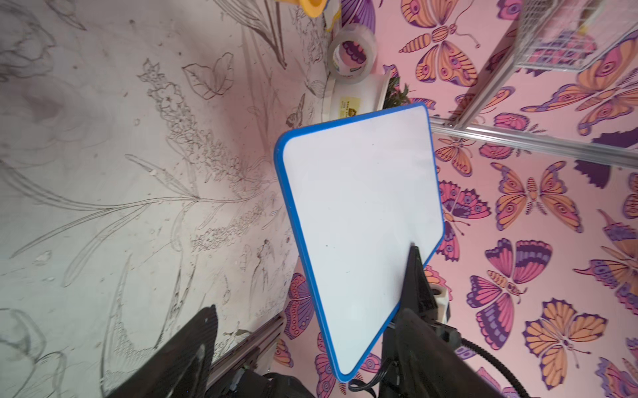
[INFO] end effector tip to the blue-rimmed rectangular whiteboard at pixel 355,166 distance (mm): 149
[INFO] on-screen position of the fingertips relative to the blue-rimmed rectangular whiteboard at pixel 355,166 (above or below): below
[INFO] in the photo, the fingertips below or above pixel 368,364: above
